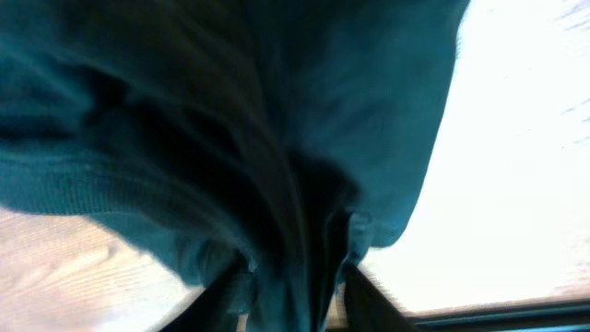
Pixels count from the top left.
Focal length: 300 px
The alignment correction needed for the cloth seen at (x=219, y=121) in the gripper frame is 0.032 m left and 0.033 m up.
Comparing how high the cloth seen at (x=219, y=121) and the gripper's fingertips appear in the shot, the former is higher.
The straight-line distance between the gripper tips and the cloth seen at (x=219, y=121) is 0.070 m.
